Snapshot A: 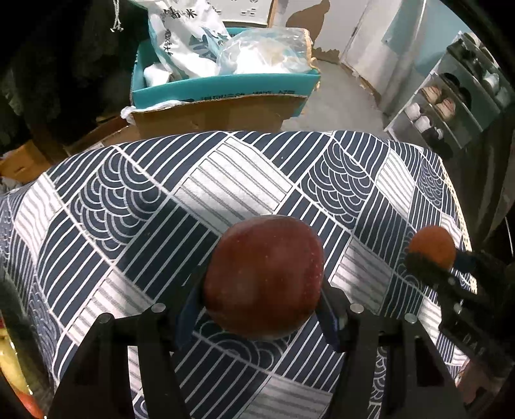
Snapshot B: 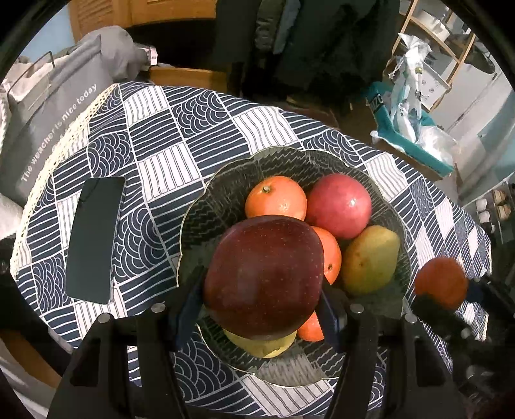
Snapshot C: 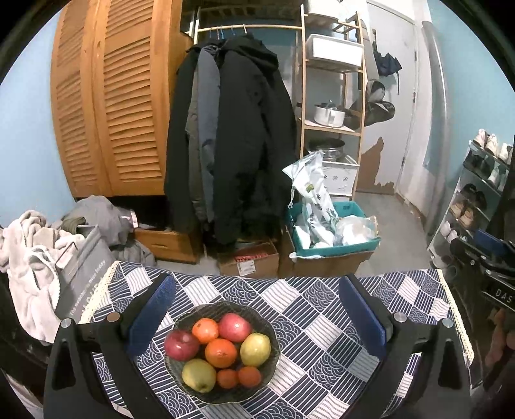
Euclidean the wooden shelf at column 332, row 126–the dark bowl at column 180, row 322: 93 cm
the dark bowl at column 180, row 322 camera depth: 40 cm
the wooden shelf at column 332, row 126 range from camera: 78 cm
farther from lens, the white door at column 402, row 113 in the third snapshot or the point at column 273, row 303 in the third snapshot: the white door at column 402, row 113 in the third snapshot
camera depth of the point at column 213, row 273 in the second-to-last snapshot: 9 cm
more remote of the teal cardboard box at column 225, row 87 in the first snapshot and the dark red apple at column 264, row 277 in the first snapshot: the teal cardboard box
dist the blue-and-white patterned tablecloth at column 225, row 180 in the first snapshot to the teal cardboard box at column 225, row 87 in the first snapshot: 22 cm
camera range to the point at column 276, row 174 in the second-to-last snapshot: 24 cm
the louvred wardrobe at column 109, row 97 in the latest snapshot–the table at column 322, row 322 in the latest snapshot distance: 105 cm
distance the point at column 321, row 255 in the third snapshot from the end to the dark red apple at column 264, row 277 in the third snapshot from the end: 3 cm
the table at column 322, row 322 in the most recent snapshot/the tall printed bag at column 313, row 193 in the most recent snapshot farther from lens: the tall printed bag
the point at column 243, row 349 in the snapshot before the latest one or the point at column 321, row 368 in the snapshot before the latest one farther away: the point at column 321, row 368 in the snapshot before the latest one
